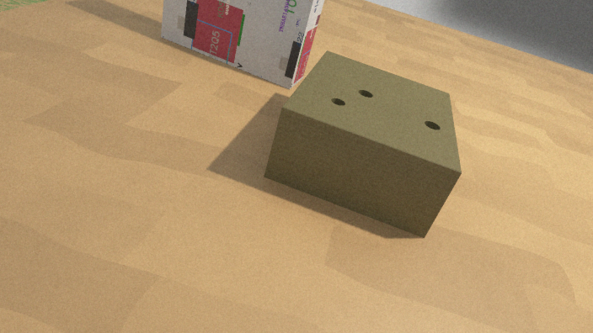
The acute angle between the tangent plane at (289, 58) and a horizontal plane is 90 deg.
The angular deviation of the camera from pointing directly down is 55 deg.
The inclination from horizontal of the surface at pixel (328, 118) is 1 deg.
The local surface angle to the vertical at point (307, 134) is 0 deg.
